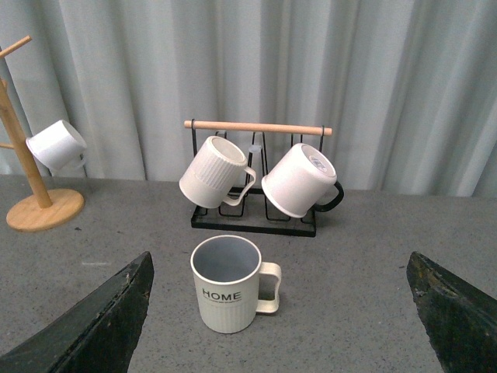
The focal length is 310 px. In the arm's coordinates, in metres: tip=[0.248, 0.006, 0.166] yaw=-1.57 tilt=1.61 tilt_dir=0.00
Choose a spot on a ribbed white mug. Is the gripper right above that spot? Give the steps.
Ribbed white mug: at (213, 173)
Where the gripper would land: below the image
Offset right in the image ≈ -0.065 m
Offset up in the image ≈ 0.357 m
Image right, in the arm's axes = (cos(yaw), sin(yaw)) = (cos(-1.57), sin(-1.57)) = (0.001, -1.000)
Image up, in the arm's axes = (-sin(yaw), cos(yaw)) = (1.000, 0.001)
Move = offset right × image right + offset up × image up = -0.065 × (0.001, -1.000) + 0.357 × (1.000, 0.001) = (0.357, 0.065) m
Target = tip + move = (0.248, 0.006) + (0.357, 0.065) = (0.605, 0.071) m
Distance to move = √(0.357² + 0.065²) = 0.363 m
Lined up (within 0.02 m)? 0.363 ≥ 0.02, so no
